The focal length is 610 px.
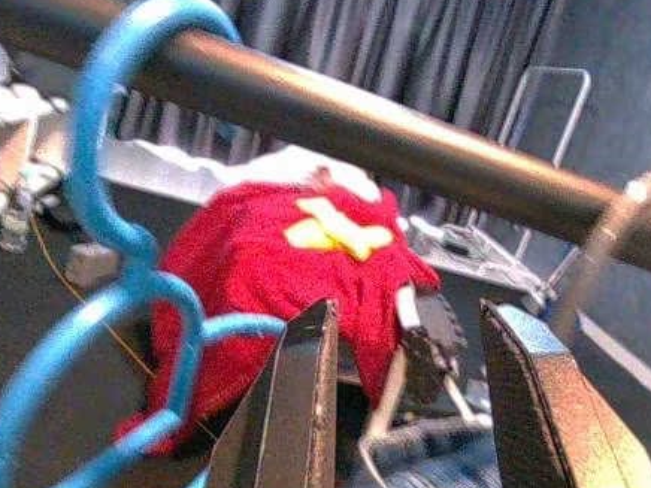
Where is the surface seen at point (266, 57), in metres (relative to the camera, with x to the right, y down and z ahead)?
(-0.014, -0.044, 0.139)

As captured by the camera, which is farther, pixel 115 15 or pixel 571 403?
pixel 115 15

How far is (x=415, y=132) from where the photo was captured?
0.473 feet

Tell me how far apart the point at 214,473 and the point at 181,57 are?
3.66 inches

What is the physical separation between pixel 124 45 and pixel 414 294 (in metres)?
1.185

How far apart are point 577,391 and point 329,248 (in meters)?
1.304

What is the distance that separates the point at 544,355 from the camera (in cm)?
8.4

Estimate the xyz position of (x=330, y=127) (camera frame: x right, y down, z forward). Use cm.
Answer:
(0.2, -2.9, 14.3)

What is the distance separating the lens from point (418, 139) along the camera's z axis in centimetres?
14.5

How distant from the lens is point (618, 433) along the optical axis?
0.235 ft

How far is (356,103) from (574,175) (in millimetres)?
61

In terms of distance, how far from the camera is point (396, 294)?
1.260m

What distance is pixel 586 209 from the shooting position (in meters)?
0.151

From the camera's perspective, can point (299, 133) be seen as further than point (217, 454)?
Yes

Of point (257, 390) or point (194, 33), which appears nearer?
point (257, 390)

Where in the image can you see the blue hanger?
[108,317]

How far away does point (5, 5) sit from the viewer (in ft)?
0.427

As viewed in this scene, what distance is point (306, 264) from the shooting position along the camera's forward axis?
4.294ft
